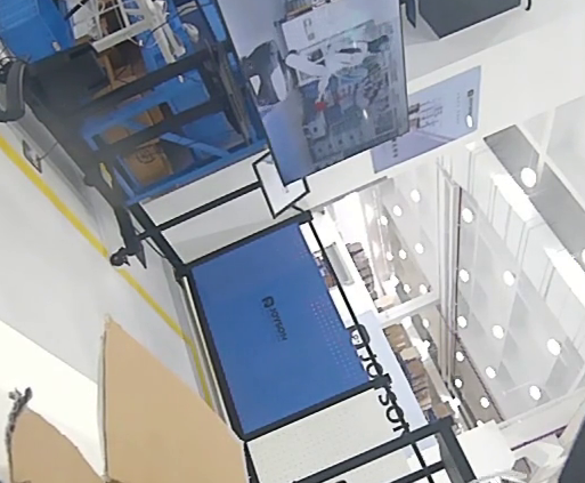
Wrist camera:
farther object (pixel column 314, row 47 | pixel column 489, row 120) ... pixel column 489, row 120
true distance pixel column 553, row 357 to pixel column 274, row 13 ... 23.4 feet
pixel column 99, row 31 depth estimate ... 10.7 feet
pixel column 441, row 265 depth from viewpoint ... 25.4 feet
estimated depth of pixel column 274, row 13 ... 8.7 feet
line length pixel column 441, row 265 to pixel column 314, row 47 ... 17.8 feet
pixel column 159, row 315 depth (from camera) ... 11.3 feet
